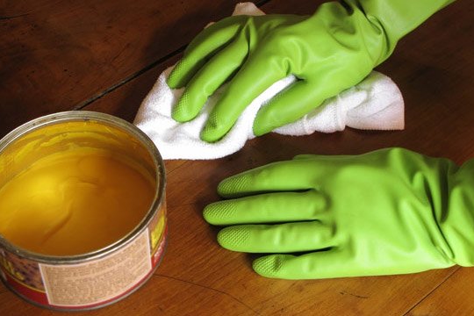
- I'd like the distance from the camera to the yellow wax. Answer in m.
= 0.648
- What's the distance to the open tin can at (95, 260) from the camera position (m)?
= 0.580
